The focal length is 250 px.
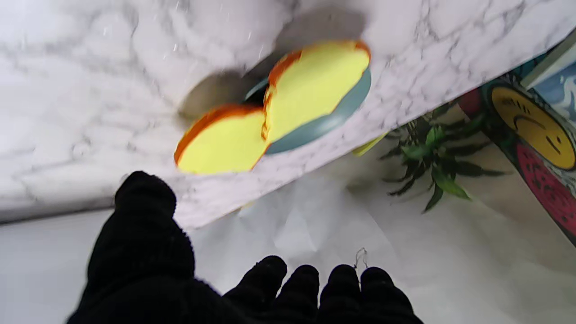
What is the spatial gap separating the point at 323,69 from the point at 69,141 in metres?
0.237

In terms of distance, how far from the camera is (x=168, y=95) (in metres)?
0.217

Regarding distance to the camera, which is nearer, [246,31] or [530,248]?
[246,31]

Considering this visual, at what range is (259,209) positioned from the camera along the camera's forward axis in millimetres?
986

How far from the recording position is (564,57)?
0.609 meters

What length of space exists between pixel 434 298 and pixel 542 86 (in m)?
0.641

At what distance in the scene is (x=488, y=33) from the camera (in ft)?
1.059

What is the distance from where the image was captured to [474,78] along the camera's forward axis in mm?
449

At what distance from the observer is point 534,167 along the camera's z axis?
61.9 centimetres

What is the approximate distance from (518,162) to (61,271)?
956mm

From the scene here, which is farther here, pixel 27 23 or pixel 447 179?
pixel 447 179

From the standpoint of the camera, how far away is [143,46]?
168 mm

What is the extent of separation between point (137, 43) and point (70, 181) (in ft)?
0.668

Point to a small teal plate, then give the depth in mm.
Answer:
(314,130), 352 mm

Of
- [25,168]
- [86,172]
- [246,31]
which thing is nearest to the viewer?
[246,31]

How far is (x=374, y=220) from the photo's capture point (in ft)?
2.523

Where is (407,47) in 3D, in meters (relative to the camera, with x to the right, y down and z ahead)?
(0.146, -0.145, 0.285)

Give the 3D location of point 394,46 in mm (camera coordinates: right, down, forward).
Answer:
(125, -141, 275)
